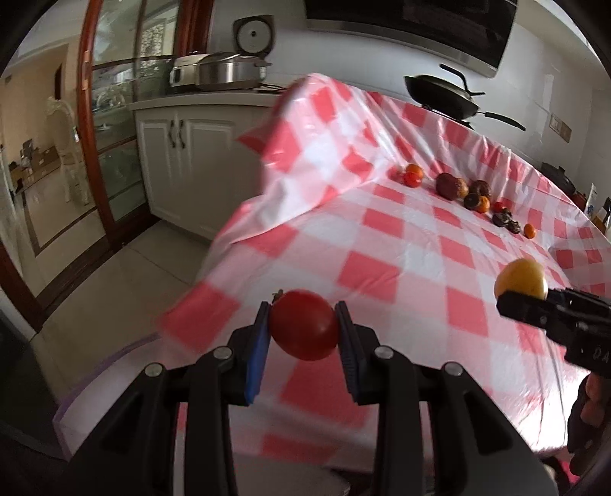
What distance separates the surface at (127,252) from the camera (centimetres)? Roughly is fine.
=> I'd estimate 108 cm.
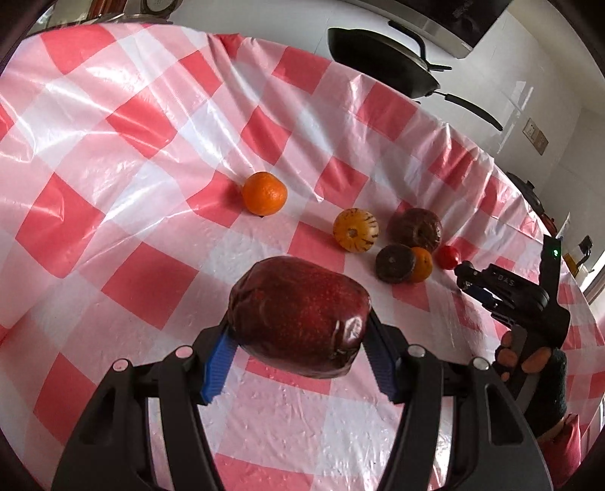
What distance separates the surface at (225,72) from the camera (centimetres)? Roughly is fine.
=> I'd estimate 20 cm.
